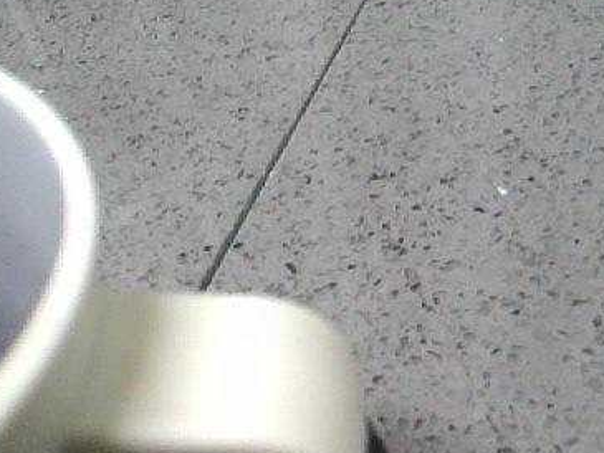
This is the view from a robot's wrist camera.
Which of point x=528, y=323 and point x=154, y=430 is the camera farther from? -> point x=528, y=323
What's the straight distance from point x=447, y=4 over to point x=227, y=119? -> ~3.6 inches
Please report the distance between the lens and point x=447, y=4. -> ~11.0 inches
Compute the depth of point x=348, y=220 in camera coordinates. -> ~8.1 inches
